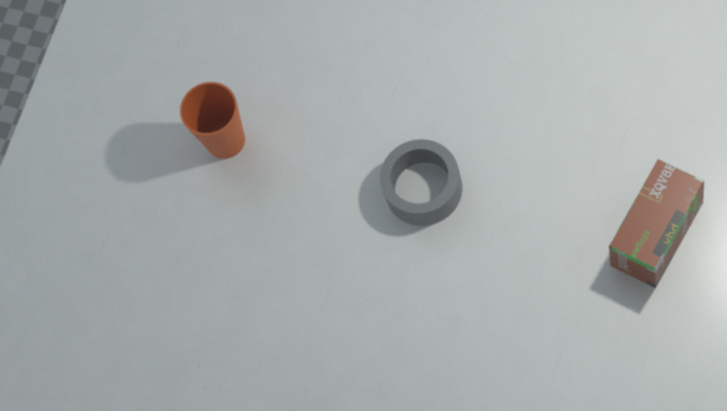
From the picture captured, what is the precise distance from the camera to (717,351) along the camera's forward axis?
2483 mm

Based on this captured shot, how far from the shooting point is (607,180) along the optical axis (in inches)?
101.74

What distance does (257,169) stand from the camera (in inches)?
104.74

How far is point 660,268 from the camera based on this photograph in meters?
2.48

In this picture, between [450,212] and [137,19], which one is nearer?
[450,212]

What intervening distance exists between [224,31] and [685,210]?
69.8cm

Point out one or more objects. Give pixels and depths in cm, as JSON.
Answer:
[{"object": "cup", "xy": [213, 118], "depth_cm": 266.9}, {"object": "box", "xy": [657, 223], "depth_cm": 247.0}]

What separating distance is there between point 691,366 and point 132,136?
2.673 feet

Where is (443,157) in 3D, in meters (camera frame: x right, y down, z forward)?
(0.104, -0.062, 2.576)

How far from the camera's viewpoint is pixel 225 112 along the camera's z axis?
2659 mm

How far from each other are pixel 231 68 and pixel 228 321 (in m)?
0.36

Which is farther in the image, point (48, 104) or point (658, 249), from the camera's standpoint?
point (48, 104)

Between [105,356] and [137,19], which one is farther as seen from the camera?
[137,19]

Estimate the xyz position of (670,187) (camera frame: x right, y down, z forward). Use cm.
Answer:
(38.5, -2.2, 248.4)

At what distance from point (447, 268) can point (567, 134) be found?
241mm

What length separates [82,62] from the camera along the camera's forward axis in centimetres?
275.6

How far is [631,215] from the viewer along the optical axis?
247.9 centimetres

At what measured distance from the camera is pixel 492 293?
255.2 centimetres
